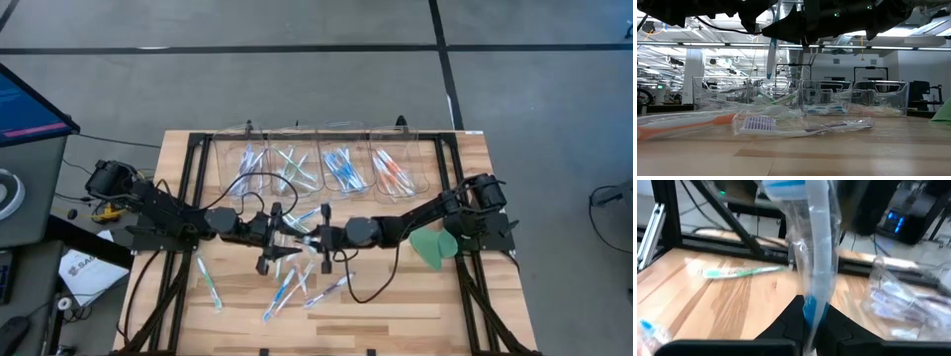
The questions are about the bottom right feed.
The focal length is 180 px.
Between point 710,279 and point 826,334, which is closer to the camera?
point 826,334

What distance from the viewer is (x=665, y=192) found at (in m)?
0.398

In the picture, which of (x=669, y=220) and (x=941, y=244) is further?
(x=941, y=244)

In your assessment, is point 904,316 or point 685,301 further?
point 904,316

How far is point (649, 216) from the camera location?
259.7 cm

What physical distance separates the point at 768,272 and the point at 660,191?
297mm

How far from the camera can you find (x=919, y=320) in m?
0.366

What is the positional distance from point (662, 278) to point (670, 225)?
15.0 centimetres

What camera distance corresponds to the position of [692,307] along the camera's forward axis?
0.309 metres

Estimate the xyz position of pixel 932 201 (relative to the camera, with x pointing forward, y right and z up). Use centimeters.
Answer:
(12.3, 9.1, 4.4)

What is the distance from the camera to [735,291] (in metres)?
0.365

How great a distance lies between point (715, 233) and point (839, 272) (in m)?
0.396

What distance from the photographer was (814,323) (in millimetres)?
81

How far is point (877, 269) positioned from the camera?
0.355 meters

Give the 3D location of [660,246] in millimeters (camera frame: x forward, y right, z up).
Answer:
(445, -331, 54)

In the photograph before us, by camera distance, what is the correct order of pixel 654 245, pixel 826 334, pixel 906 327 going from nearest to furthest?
pixel 826 334, pixel 906 327, pixel 654 245

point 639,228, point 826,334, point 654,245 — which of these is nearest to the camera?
point 826,334

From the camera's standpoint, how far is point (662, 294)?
0.320 m

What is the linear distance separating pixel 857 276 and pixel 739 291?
320 millimetres

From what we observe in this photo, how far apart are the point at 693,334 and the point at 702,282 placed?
0.435 feet

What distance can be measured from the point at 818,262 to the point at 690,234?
52.5cm

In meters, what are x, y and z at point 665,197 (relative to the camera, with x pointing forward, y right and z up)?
(0.402, -0.286, 0.158)

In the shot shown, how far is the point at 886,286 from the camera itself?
1.196 ft
